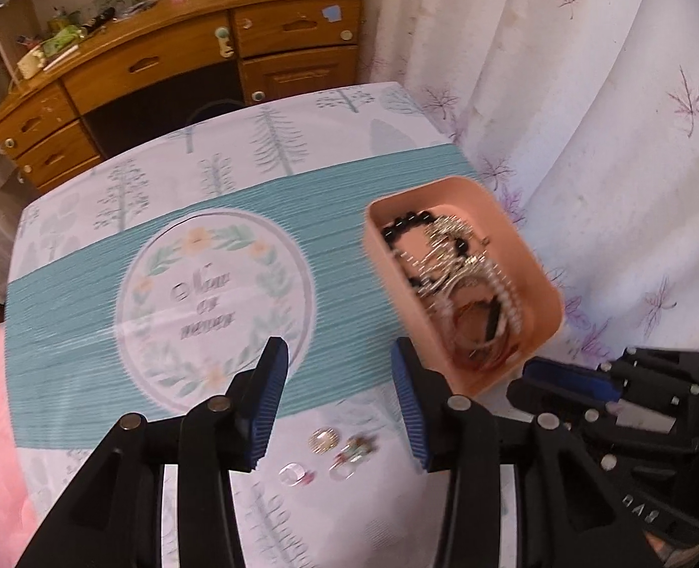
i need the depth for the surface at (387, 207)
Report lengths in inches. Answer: 10.5
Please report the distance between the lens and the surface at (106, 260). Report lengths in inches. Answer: 10.3
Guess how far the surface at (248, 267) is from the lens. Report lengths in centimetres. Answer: 27.2
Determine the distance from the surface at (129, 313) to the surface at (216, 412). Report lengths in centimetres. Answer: 24.5
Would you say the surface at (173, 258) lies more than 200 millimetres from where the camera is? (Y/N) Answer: Y
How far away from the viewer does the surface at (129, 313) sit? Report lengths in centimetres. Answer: 24.4
